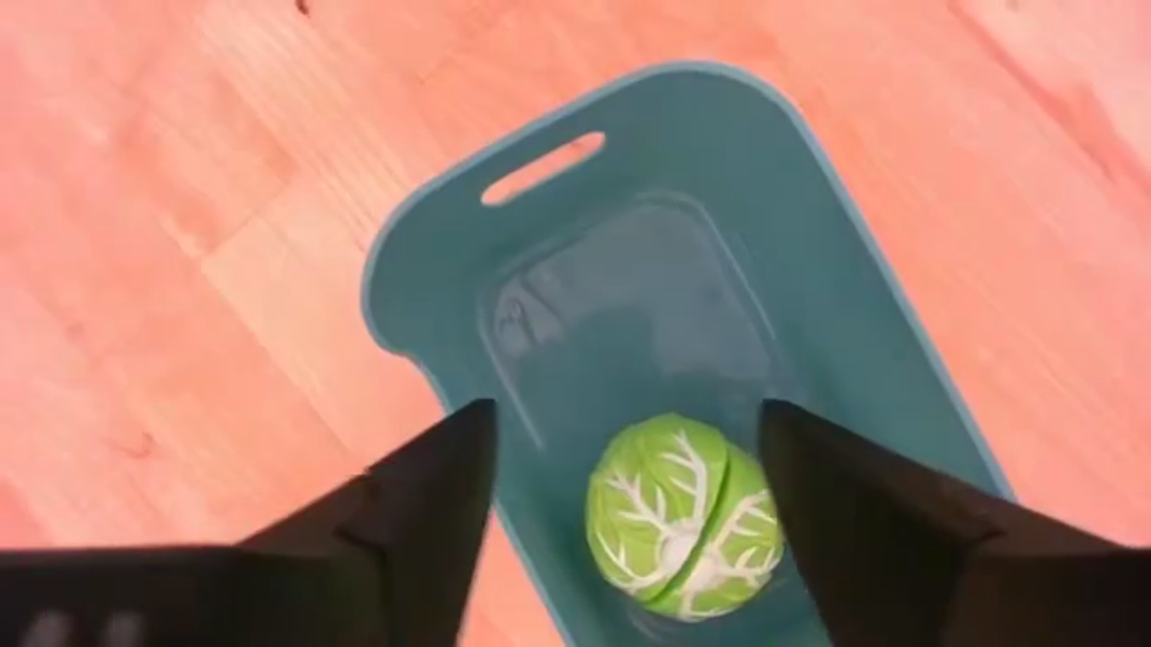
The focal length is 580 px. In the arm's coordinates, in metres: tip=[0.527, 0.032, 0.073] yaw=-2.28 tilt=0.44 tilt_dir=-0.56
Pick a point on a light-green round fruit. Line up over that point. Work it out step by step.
Light-green round fruit: pixel (684, 523)
Spot straight below the gripper: (631, 417)
Offset right in the image ~ 0.012 m
Offset up in the image ~ -0.024 m
Image right, in the arm's axes = (cos(yaw), sin(yaw)) = (cos(-2.28), sin(-2.28)) = (-0.651, -0.759)
Image up, in the arm's axes = (-sin(yaw), cos(yaw)) = (0.759, -0.651)
Move = offset right * image right + offset up * image up = 0.012 * (-0.651, -0.759) + (-0.024) * (0.759, -0.651) = (-0.026, 0.007) m
New position = tip + move = (0.527, 0.032) + (-0.026, 0.007) = (0.501, 0.039) m
Distance to move = sqrt((-0.026)**2 + 0.007**2) = 0.027 m
Lined up already (within 0.02 m)? 0.027 >= 0.02, so no
